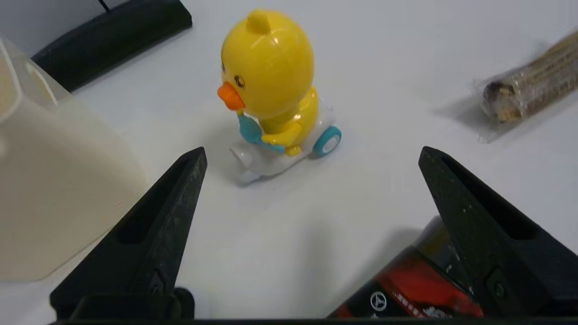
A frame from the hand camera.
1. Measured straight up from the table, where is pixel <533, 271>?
13.6 centimeters
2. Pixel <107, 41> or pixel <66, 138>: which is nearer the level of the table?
pixel <107, 41>
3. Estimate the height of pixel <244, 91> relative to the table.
9.8 centimeters
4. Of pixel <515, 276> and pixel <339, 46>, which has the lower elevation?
pixel <339, 46>
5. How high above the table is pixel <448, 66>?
0.0 centimeters
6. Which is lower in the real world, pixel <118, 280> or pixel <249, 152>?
pixel <249, 152>
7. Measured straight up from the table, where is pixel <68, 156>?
8.2 centimeters
